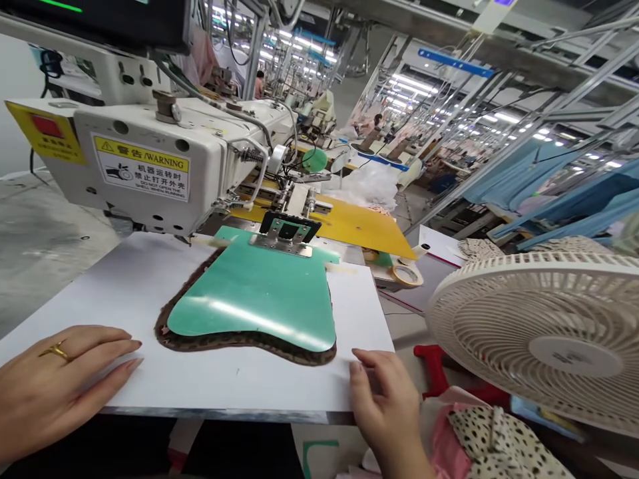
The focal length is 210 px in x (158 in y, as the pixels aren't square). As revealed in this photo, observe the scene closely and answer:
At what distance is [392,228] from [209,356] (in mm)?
674

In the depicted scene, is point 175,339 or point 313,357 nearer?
point 175,339

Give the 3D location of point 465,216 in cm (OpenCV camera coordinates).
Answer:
(250.1, -53.5, 376.1)

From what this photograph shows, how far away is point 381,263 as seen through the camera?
2.320 feet

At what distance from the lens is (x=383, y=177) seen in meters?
0.875

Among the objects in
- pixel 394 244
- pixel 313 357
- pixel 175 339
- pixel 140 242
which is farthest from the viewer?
pixel 394 244

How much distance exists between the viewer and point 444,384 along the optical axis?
1055 mm

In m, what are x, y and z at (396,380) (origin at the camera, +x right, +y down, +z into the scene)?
(0.086, 0.212, 0.244)

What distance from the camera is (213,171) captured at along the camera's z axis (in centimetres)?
20.0

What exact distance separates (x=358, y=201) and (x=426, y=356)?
1.182m

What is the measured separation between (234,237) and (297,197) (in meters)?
0.182

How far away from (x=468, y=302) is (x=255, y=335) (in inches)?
13.08

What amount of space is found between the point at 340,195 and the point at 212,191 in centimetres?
72.4

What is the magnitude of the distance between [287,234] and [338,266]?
0.132m

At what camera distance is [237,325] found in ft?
0.822

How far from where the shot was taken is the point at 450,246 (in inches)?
52.53

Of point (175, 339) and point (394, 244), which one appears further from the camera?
point (394, 244)

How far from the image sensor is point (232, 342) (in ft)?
0.851

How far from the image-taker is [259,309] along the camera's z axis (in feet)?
0.899

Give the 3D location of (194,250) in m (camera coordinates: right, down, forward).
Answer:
(-0.221, 0.025, 0.352)

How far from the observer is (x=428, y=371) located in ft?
3.827

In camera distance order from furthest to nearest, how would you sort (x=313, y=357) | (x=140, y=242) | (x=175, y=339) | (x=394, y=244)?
(x=394, y=244), (x=140, y=242), (x=313, y=357), (x=175, y=339)
